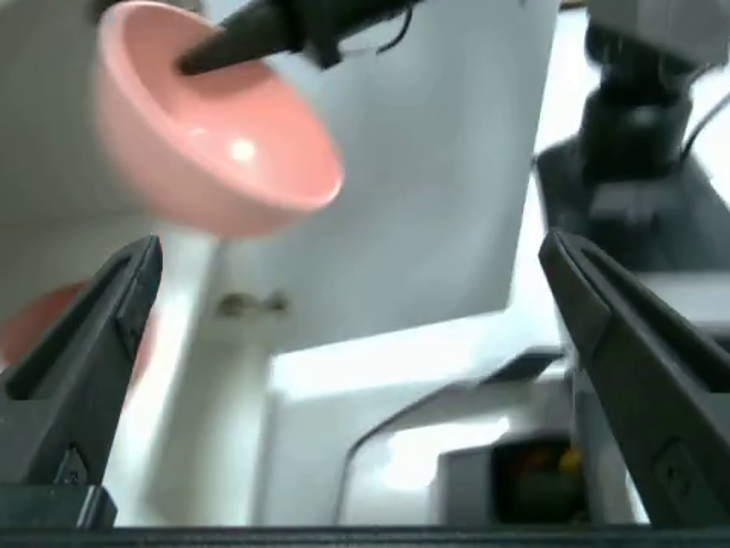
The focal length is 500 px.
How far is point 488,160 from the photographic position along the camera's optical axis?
652 millimetres

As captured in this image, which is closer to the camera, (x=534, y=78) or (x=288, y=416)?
(x=534, y=78)

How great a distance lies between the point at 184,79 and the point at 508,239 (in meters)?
0.532

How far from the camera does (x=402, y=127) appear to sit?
1.953 ft

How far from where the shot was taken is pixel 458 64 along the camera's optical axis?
0.564m

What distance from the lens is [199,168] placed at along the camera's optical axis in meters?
0.249

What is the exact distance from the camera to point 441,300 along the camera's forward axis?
795 mm

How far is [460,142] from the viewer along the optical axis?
0.625 m

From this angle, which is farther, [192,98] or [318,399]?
[318,399]

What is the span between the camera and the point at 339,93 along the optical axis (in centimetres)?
55.3

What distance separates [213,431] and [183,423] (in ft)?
0.161

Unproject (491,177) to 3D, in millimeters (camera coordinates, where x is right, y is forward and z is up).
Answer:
(165, 669, 126)

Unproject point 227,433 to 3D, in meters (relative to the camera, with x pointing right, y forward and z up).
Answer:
(-0.197, 0.698, -0.229)

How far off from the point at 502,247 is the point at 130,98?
23.87 inches

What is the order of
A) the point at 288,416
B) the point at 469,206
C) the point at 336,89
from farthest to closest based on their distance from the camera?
the point at 288,416, the point at 469,206, the point at 336,89

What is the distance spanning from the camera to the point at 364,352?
94.8 cm

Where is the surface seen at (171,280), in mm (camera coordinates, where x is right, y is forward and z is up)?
(-208, 519, -8)

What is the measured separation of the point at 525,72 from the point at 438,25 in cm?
12.3

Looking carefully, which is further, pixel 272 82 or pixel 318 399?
pixel 318 399

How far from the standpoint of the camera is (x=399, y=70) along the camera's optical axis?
0.554 m

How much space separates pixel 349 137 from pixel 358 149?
2.0cm

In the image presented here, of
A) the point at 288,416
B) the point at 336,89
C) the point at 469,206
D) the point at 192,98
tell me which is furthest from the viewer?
the point at 288,416

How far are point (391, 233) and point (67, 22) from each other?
0.441 metres
